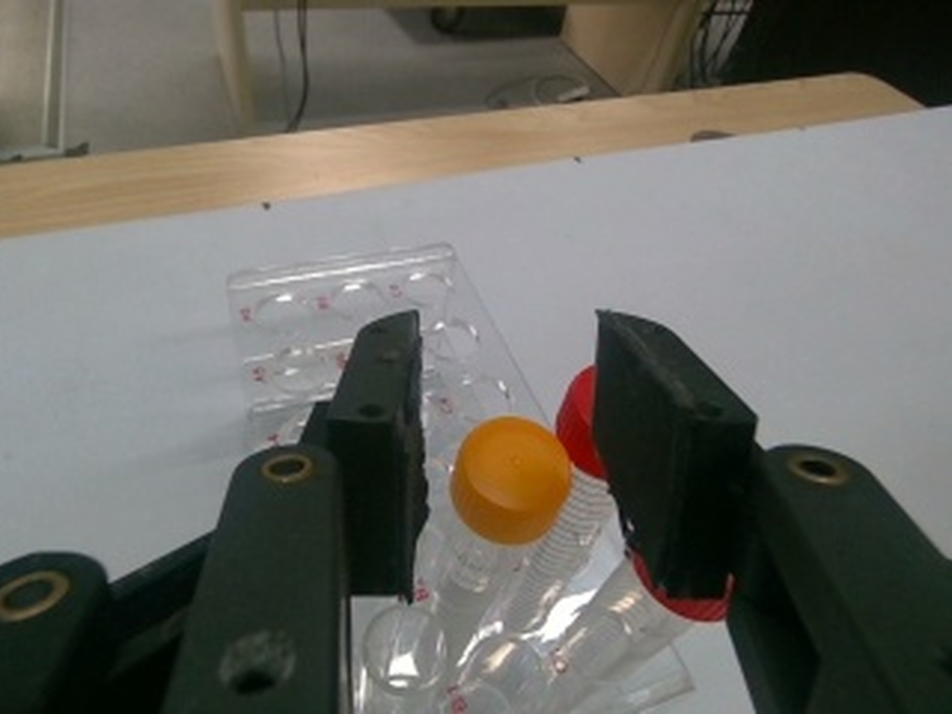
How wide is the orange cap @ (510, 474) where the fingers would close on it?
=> 0.8 inches
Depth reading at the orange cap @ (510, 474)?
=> 4.5 inches
